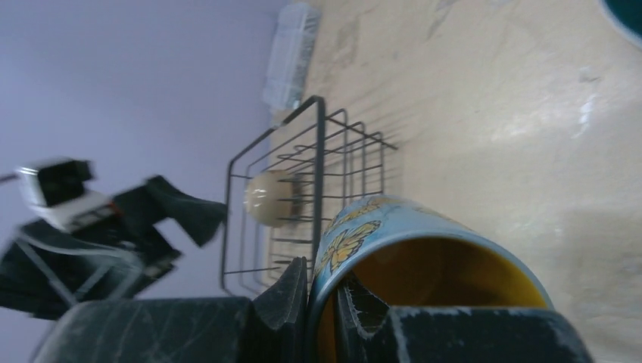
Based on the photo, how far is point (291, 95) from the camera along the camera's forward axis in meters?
0.653

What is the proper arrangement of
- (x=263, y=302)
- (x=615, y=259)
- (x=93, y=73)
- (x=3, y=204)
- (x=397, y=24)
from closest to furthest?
(x=263, y=302), (x=615, y=259), (x=397, y=24), (x=3, y=204), (x=93, y=73)

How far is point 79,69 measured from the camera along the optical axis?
67.5cm

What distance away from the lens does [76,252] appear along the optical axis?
0.853 feet

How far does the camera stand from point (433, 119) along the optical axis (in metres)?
0.342

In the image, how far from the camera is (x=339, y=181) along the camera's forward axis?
501 millimetres

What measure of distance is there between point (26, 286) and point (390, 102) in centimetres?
44.1

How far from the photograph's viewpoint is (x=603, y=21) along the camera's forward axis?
21.5 cm

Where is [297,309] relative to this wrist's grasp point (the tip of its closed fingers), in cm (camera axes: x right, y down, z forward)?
(-0.5, -0.5, -6.4)

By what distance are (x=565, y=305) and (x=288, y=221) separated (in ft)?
1.485

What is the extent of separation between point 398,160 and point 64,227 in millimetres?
341

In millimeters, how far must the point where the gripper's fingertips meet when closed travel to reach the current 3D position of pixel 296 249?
476

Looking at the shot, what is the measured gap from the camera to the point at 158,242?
1.176ft

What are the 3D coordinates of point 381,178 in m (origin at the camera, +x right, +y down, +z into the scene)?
(0.068, -0.010, 0.410)

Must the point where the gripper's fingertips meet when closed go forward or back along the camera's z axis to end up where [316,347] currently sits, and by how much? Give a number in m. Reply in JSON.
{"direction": "back", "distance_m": 0.045}

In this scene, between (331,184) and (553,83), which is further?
(331,184)

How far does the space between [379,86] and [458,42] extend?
127mm

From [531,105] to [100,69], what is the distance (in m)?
0.801

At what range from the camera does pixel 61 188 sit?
1.027 feet

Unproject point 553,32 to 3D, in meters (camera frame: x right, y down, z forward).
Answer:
(0.170, -0.115, 0.243)

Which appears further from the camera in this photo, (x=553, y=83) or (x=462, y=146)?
(x=462, y=146)

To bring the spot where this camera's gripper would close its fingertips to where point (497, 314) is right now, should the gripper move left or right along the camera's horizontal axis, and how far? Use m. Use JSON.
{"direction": "right", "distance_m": 0.019}

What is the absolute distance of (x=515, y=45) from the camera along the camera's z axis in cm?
26.8

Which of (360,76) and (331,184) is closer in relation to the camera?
(360,76)

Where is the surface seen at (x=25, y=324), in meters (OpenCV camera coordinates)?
(-0.540, 0.249, 0.583)

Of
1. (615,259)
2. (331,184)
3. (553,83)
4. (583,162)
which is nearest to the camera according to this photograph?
(615,259)

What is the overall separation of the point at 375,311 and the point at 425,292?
0.337ft
